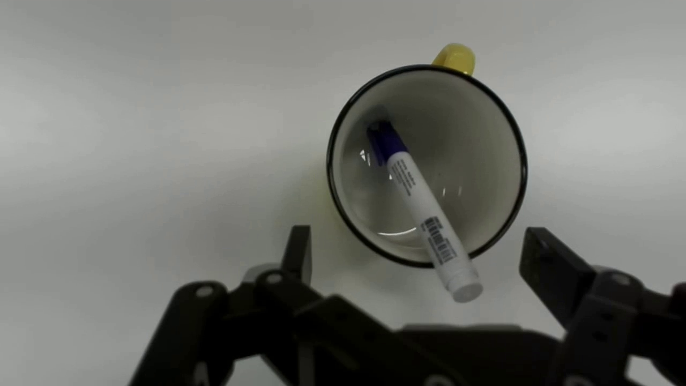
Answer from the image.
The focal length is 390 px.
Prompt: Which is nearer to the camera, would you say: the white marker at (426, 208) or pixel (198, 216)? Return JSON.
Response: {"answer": "white marker at (426, 208)"}

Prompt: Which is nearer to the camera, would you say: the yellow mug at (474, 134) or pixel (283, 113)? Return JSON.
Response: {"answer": "yellow mug at (474, 134)"}

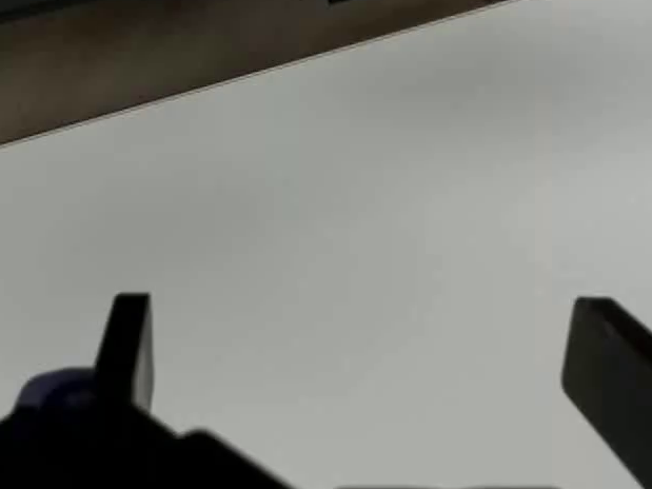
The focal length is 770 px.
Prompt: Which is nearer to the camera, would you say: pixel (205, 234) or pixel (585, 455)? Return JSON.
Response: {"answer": "pixel (205, 234)"}

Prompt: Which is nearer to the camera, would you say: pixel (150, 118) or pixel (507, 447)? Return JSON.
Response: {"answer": "pixel (150, 118)"}

